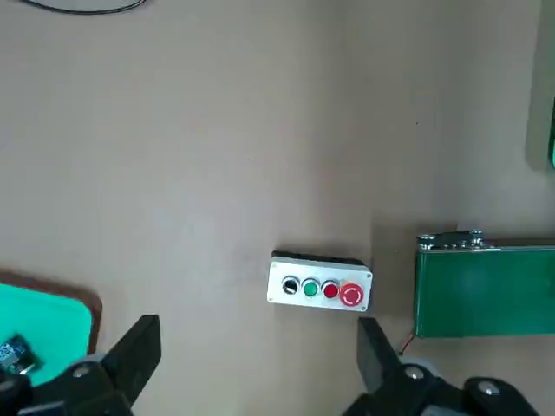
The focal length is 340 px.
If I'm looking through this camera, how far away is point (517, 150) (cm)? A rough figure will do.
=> Around 59 centimetres.
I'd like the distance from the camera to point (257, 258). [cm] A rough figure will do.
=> Approximately 62 centimetres.
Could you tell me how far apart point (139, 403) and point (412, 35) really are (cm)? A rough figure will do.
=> About 85 centimetres, straight-line.
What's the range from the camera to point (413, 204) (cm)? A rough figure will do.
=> Close to 61 centimetres.
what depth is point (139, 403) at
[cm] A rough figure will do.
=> Roughly 66 centimetres.
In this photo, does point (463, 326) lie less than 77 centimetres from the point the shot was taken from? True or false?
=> true
